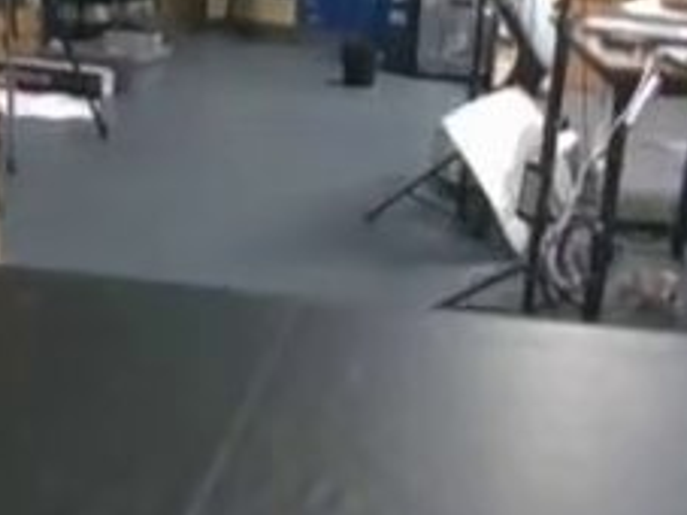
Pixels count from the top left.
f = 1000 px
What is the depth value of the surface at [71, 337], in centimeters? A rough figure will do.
It's 60cm away.
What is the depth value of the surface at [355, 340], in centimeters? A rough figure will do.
It's 61cm away.
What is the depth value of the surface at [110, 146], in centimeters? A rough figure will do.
It's 428cm away.
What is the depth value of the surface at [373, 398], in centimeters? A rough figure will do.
It's 54cm away.
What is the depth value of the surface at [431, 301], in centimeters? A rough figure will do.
It's 286cm away.
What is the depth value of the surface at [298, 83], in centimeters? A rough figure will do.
It's 587cm away.
